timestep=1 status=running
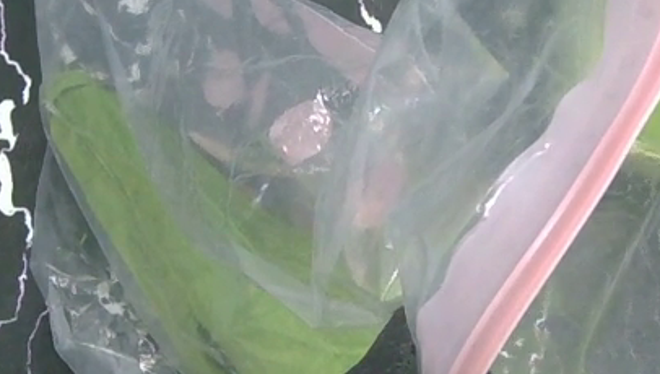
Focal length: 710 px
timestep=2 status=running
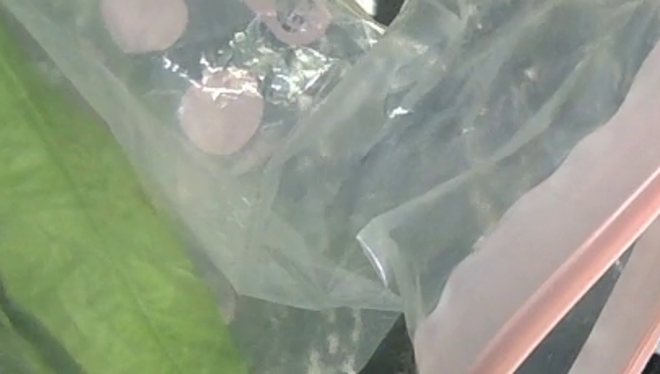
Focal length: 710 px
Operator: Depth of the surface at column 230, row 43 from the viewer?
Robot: ~32.8cm
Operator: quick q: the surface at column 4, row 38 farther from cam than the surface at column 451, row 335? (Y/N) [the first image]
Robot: Y
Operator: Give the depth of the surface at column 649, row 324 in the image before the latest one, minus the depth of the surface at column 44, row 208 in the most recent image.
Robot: 5.2cm
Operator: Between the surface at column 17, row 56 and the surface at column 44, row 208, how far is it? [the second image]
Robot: ~6.1cm
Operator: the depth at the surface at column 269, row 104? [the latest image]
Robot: ~31.9cm
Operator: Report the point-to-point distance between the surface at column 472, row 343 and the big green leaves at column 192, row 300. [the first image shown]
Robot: ~23.9cm
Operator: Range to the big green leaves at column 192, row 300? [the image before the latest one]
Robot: ~31.5cm
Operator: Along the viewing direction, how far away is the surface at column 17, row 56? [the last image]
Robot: ~30.1cm
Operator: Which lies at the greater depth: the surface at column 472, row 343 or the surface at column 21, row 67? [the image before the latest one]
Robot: the surface at column 21, row 67
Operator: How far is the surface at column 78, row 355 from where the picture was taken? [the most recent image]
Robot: ~31.5cm
